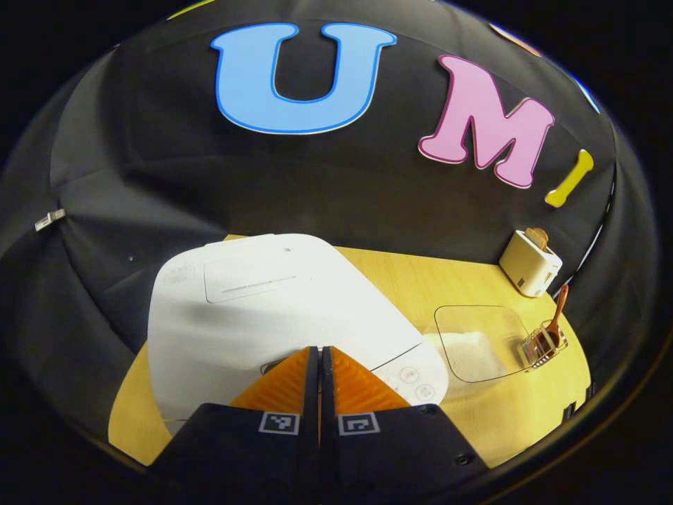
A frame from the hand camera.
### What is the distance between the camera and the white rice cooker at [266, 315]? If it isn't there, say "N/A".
16.6 cm from the camera.

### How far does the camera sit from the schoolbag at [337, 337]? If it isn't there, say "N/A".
N/A

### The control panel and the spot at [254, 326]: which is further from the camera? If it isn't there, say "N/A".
I think the spot at [254, 326].

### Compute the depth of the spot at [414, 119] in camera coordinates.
It's 32.8 cm away.

